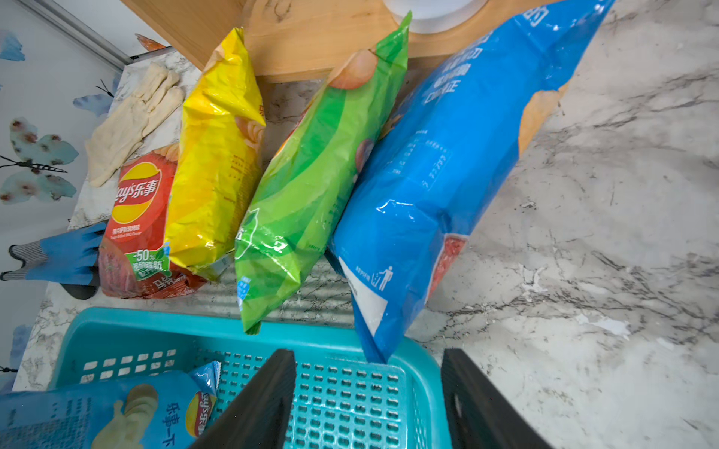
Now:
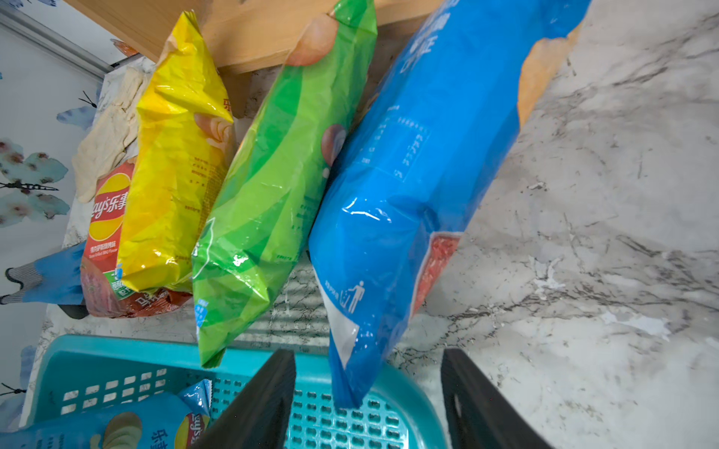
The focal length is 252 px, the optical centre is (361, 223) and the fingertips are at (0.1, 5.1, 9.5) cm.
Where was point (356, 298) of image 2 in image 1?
[386, 279]
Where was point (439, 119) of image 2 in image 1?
[458, 144]
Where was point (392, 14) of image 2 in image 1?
[416, 51]
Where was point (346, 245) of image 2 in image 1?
[378, 237]
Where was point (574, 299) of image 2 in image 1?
[554, 302]
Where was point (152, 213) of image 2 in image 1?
[197, 200]
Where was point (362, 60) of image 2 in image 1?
[393, 88]
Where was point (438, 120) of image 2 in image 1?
[458, 144]
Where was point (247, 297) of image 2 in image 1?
[282, 278]
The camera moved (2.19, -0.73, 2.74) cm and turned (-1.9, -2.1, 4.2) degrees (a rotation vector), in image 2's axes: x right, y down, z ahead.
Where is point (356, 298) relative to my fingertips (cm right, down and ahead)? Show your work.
Match in image 1: (386, 279)
Lens distortion: small
Corrected for the turn = (386, 279) rotated by (1.9, 2.1, -4.2) degrees = (399, 268)
Shift in x = 399 - 356 = 43 px
Pixels from centre = 399 - 361 = 38 px
Depth = (focal length * move right - pixels from centre * move ahead) / shift = (252 * 2.19 - 38 * 2.74) / 43 = (551.88 - 104.12) / 43 = 447.76 / 43 = 10.4 cm
Right of the camera ~ -0.2 cm
Down from the camera ~ 2.9 cm
From the fingertips = (right, down, depth) - fingertips = (-0.2, 2.9, 10.4) - (0.1, 5.1, 9.5) = (-0.3, -2.2, 0.9) cm
Between the fingers? no
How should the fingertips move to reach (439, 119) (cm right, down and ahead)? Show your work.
Match in image 1: (458, 144)
Lens distortion: small
Corrected for the turn = (458, 144) rotated by (1.9, 2.1, -4.2) degrees = (463, 126)
Shift in x = 463 - 439 = 24 px
Pixels from centre = 463 - 361 = 102 px
Depth = (focal length * move right - pixels from centre * move ahead) / shift = (252 * 2.19 - 102 * 2.74) / 24 = (551.88 - 279.48) / 24 = 272.4 / 24 = 11.3 cm
Right of the camera ~ 3.5 cm
Down from the camera ~ -4.4 cm
From the fingertips = (right, down, depth) - fingertips = (3.5, -4.4, 11.3) - (0.1, 5.1, 9.5) = (3.4, -9.5, 1.8) cm
Between the fingers? no
